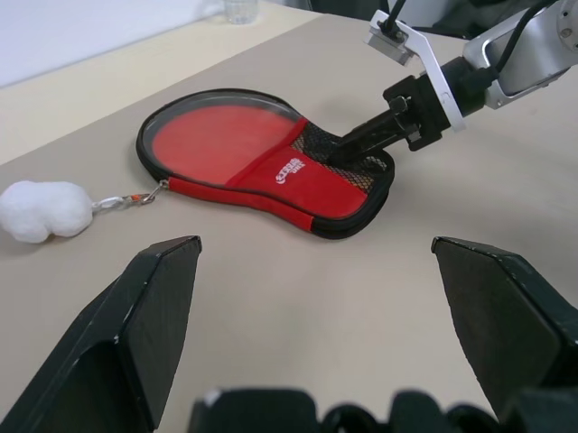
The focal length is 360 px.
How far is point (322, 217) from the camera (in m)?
0.29
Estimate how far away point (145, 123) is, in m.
0.38
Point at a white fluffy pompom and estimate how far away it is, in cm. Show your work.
Location: (37, 211)
Edge pixels: (46, 182), (46, 238)
Span in pixels = 238 - 182 = 56 px
Physical span ≈ 4.4 cm
Depth = focal length · physical span / span in pixels = 360 · 4.4 / 56 = 28.3 cm
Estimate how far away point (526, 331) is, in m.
0.07
